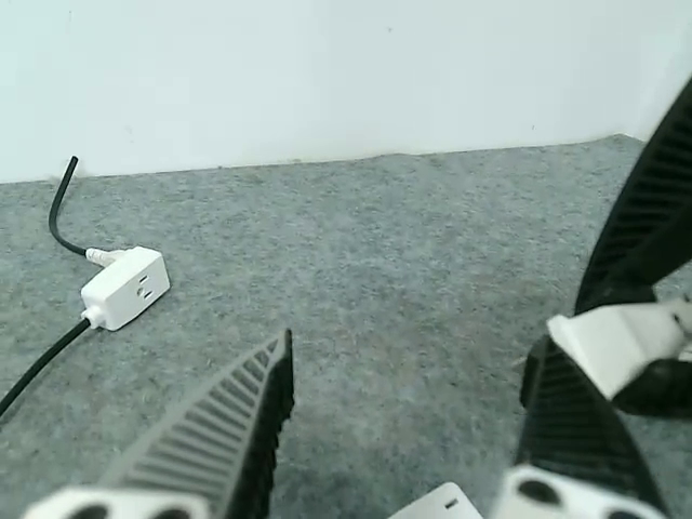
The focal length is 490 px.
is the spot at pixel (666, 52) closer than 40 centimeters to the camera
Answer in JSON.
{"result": false}
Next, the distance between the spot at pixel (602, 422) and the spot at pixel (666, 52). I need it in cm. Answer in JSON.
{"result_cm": 65.3}
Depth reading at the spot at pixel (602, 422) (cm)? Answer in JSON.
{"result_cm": 9.1}
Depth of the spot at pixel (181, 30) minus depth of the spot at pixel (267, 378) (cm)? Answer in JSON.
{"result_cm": 28.4}
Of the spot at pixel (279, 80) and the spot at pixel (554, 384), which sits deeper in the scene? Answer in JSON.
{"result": "spot at pixel (279, 80)"}
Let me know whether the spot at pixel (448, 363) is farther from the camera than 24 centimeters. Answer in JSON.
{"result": true}
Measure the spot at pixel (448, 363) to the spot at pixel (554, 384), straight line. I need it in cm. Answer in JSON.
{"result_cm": 20.7}
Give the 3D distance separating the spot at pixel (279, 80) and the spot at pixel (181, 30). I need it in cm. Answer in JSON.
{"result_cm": 9.1}
